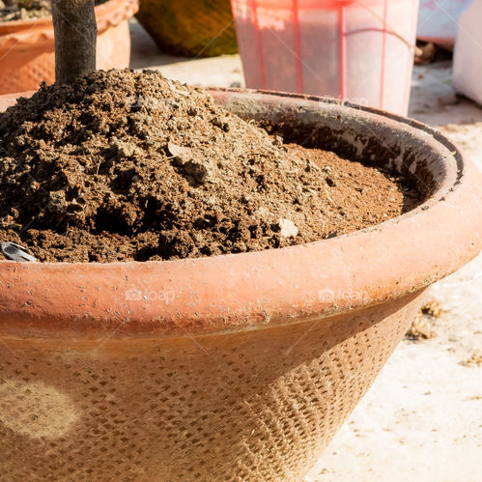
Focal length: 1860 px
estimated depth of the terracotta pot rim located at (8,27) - 232 cm
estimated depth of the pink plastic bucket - 231 cm
